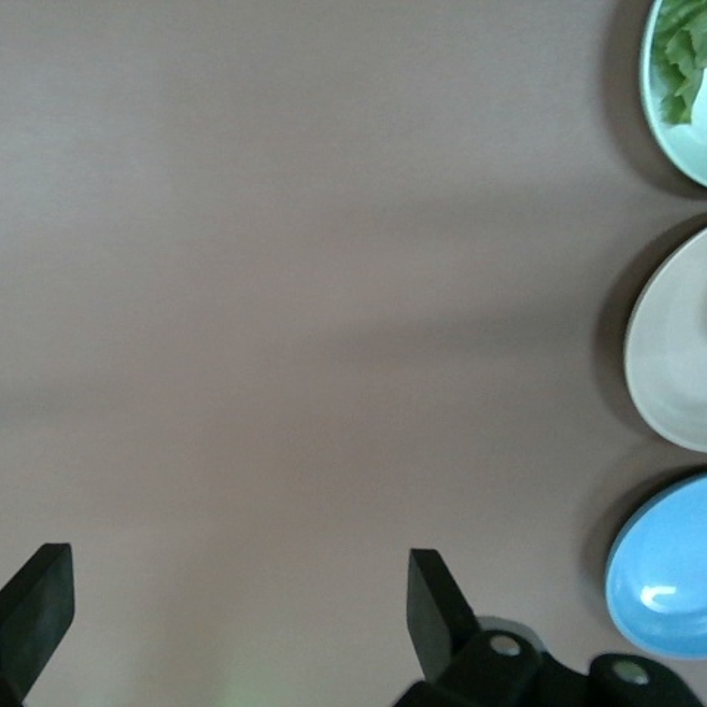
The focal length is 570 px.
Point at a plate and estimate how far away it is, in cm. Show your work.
Location: (687, 323)
Edges: (684, 245), (684, 445)
Size in pixels = 445 - 245 = 200 px
Actual size ≈ 16.2 cm
Distance from the camera = focal length * actual size / size in pixels = 570 * 16.2 / 200 = 46.2 cm
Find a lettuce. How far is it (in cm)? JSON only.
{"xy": [700, 33], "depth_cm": 37.0}
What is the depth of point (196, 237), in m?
0.420
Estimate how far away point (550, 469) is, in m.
0.491
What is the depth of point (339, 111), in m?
0.396
